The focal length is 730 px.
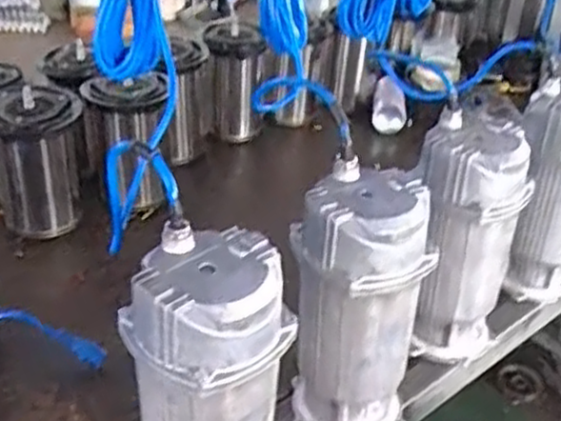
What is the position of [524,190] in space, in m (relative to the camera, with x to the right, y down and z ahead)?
(0.285, -0.024, 0.853)

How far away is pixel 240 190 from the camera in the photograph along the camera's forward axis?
4.500 feet

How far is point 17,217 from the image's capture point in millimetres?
1167

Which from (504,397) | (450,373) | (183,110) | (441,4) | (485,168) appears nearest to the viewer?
(485,168)

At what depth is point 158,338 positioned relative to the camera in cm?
57.9

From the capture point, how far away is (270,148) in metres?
1.593

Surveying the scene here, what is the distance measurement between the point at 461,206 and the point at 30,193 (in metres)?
0.666

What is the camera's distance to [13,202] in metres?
1.159

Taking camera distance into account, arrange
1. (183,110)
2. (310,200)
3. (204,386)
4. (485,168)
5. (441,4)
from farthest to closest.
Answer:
(441,4)
(183,110)
(485,168)
(310,200)
(204,386)

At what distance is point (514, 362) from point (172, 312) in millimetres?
1806

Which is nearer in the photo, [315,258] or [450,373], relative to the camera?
[315,258]

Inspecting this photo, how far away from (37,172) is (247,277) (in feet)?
2.036

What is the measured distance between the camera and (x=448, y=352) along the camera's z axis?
95.8 centimetres

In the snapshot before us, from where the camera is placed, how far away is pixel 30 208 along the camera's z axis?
1.152 meters

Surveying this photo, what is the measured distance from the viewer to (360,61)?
1.559 metres

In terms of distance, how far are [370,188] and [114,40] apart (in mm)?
397

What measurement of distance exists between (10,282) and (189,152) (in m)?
0.442

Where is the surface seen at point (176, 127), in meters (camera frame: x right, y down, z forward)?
(-0.188, -0.151, 1.336)

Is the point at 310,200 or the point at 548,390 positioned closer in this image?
the point at 310,200

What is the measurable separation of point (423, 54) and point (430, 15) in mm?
109

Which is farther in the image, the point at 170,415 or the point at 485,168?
the point at 485,168

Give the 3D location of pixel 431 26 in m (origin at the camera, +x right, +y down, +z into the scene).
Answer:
(0.357, -0.434, 1.725)

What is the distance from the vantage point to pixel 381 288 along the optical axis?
2.335 feet
